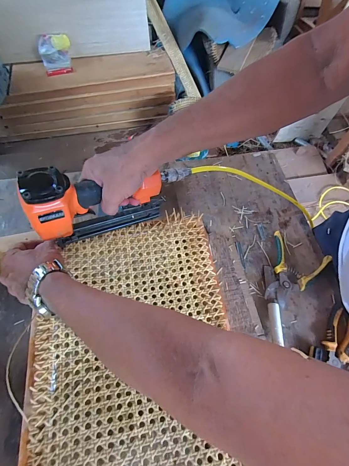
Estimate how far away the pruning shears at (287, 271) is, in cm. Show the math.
Edges: (265, 298), (331, 258)
True span parallel to the image plane ≈ 17.8 cm
Span in pixels = √((331 − 265)² + (298 − 258)²) = 77 px
Focal length ≈ 250 px
Distance from the camera = focal length × true span ÷ span in pixels = 250 × 17.8 ÷ 77 = 57.8 cm
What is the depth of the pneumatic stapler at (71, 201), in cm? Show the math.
Edges: (19, 172), (188, 175)
True span parallel to the image plane ≈ 27.0 cm
Span in pixels = √((188 − 19)² + (175 − 172)²) = 169 px
Distance from the camera = focal length × true span ÷ span in pixels = 250 × 27.0 ÷ 169 = 39.9 cm
